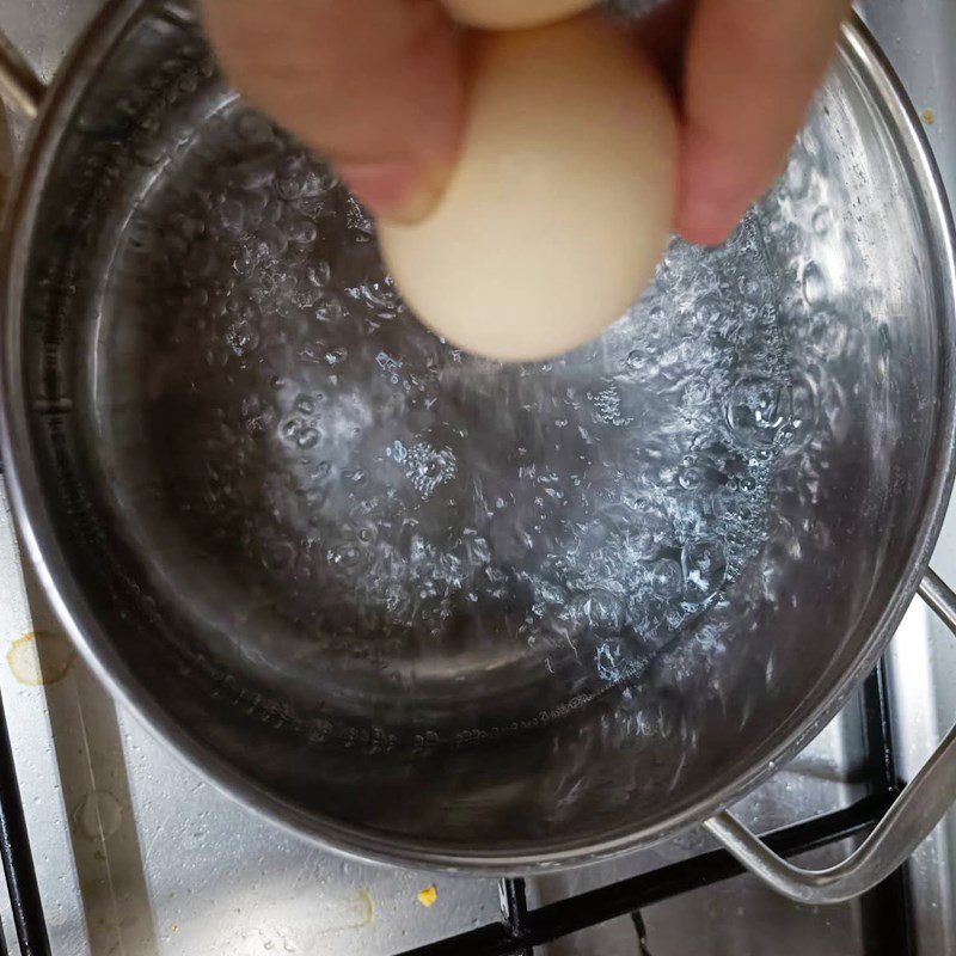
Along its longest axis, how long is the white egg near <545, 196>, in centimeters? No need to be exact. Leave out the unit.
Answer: 5
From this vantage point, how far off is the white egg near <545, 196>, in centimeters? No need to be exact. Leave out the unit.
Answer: 20
